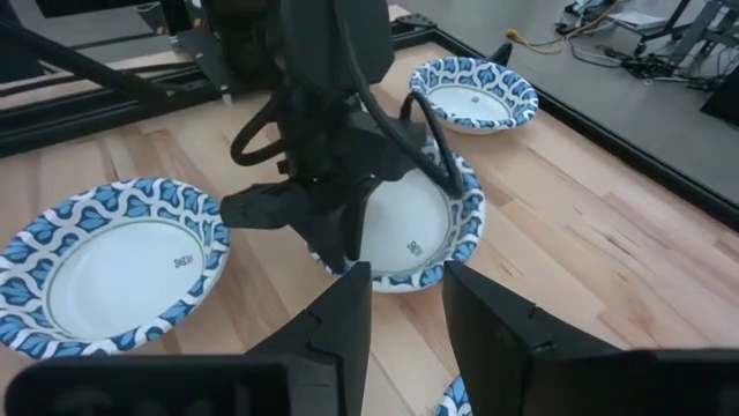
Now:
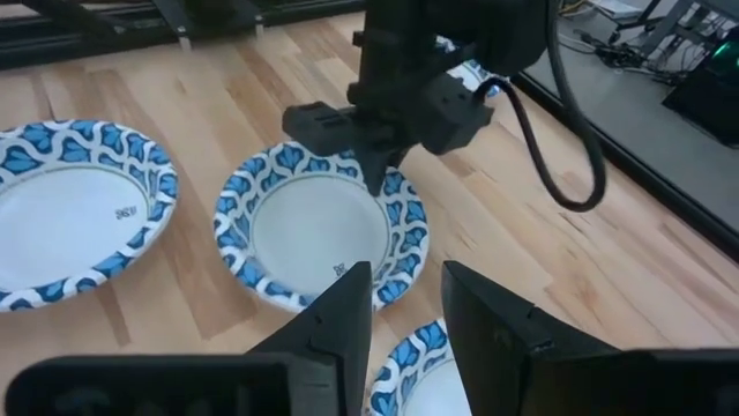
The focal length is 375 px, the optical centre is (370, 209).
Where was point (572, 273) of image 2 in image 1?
[625, 298]
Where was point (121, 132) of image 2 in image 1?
[178, 187]
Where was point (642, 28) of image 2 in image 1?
[669, 37]
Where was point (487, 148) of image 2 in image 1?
[520, 175]
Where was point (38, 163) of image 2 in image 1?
[107, 220]
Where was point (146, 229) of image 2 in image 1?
[204, 277]
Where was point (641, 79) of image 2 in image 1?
[674, 87]
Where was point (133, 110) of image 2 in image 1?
[185, 165]
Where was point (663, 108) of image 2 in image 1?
[702, 114]
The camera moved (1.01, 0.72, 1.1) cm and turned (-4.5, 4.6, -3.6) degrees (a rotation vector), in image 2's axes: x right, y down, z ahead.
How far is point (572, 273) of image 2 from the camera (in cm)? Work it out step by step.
In image 1: (625, 298)
Lens distortion: small
Without the rotation = (625, 298) rotated by (4.5, -4.6, 3.6) degrees = (575, 278)
Disparity in y = 278 - 273 = 5 px, too small to triangulate
Depth ~ 38.4 cm
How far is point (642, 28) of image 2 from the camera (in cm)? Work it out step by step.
In image 1: (669, 37)
Lens distortion: small
Without the rotation = (669, 37) rotated by (4.5, -4.6, 3.6) degrees = (643, 30)
Disparity in y = 30 - 28 = 2 px, too small to triangulate
Depth ~ 288.6 cm
